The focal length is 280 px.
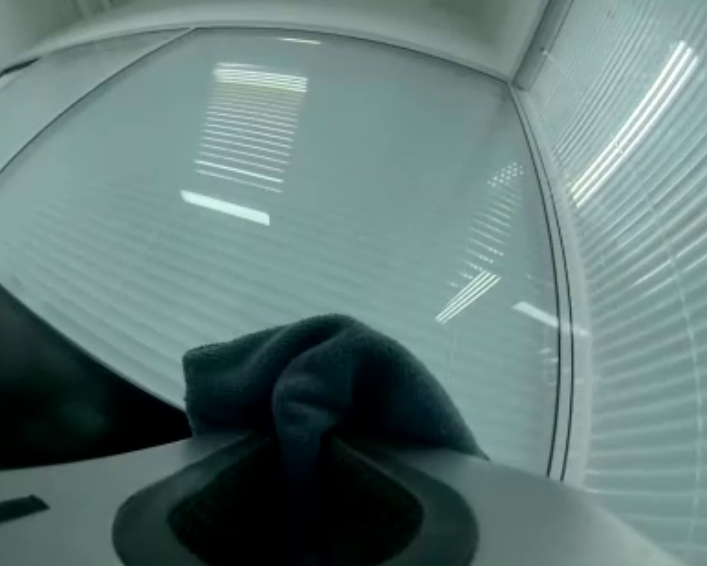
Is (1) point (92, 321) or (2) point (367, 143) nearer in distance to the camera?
(1) point (92, 321)

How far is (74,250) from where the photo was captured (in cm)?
30.6

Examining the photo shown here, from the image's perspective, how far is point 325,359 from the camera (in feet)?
0.30

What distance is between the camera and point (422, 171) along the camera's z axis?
1.623 ft

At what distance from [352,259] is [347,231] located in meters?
0.05

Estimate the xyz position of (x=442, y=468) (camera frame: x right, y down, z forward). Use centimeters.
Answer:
(2.6, 5.0, 6.8)

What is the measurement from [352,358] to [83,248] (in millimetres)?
486

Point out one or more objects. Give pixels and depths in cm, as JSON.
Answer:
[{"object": "dark cloth", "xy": [326, 372], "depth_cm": 9.1}]

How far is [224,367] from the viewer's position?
99mm

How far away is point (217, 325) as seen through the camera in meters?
0.30

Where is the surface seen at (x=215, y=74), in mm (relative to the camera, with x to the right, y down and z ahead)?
(-364, -599, 607)

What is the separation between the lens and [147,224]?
352mm

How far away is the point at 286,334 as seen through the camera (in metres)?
0.10

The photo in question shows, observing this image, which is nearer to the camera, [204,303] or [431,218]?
[204,303]

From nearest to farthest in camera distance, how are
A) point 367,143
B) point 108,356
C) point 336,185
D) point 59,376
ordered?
point 59,376, point 108,356, point 336,185, point 367,143

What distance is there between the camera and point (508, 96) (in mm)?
784

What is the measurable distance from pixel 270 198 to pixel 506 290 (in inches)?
15.11

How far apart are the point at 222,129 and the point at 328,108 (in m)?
0.24
